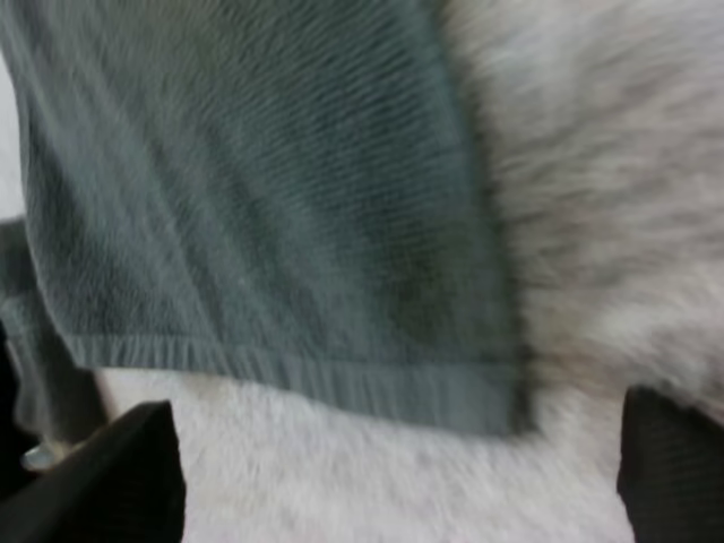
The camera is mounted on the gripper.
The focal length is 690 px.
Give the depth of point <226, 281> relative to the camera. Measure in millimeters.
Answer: ~216 mm
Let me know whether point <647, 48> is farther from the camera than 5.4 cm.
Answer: Yes
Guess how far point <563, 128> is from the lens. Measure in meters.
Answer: ~0.106 m
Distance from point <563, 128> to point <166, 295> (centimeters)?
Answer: ~19.1 cm
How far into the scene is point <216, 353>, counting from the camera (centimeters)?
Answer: ~24.4 cm
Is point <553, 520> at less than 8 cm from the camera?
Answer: No
